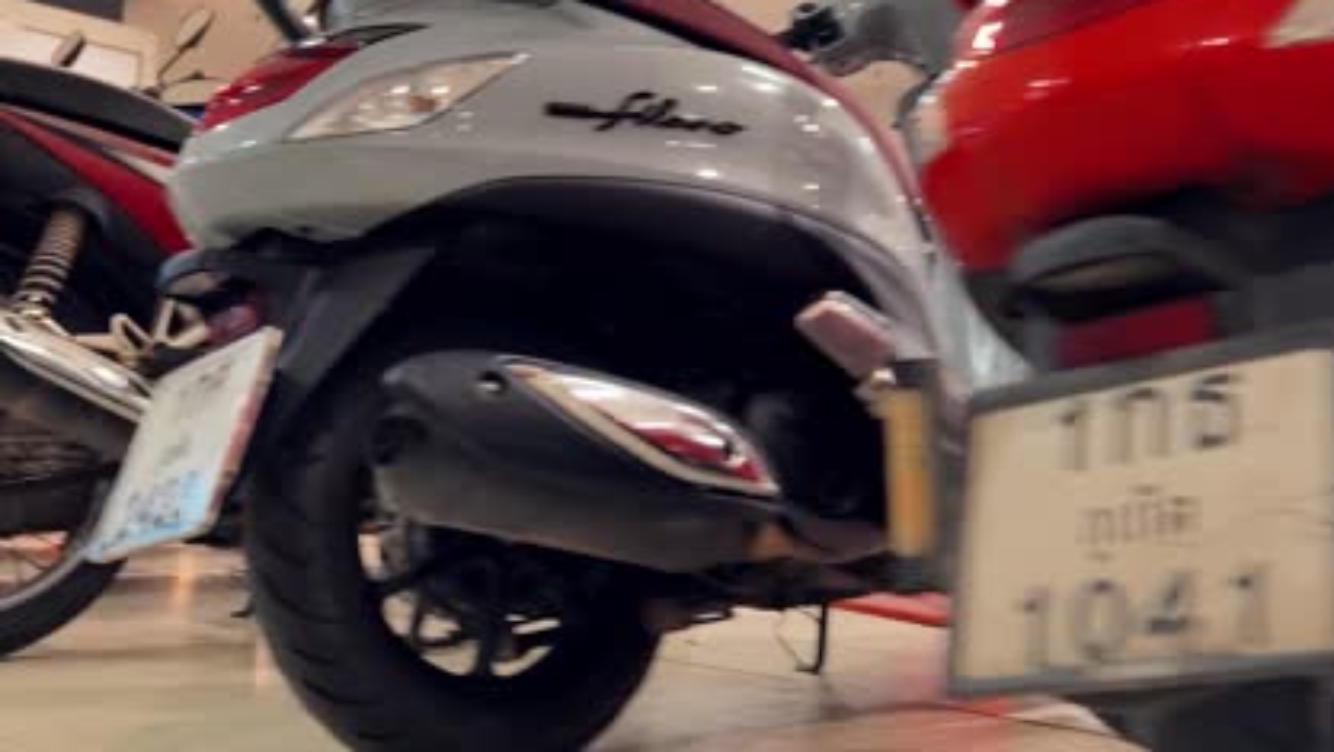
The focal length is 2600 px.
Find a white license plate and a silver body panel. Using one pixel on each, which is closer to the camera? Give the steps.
White license plate: at (1159, 529), depth ≈ 164.4 cm
Silver body panel: at (567, 152), depth ≈ 235.5 cm
Compare the depths: 164.4 < 235.5
Closer to the camera: white license plate
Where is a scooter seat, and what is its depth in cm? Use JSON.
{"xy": [647, 4], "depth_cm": 253.8}
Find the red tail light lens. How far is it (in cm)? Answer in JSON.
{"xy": [273, 81], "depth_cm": 243.7}
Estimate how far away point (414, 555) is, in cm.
248.5
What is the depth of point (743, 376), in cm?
252.2
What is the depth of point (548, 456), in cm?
221.3
